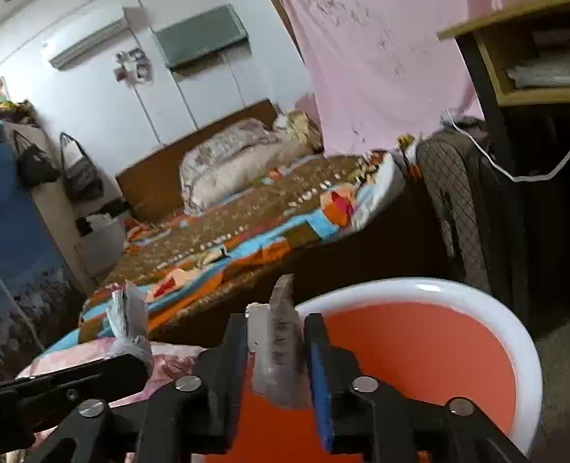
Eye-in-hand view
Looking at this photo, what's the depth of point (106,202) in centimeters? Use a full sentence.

As far as I can tell, point (106,202) is 240.7 centimetres from the camera.

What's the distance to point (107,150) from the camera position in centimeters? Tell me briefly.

The camera is separated from point (107,150) by 235.9 centimetres.

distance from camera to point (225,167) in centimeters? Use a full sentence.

As far as I can tell, point (225,167) is 206.3 centimetres from the camera.

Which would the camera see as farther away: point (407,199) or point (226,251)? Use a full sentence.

In this photo, of point (407,199) and point (226,251), the more distant one is point (226,251).

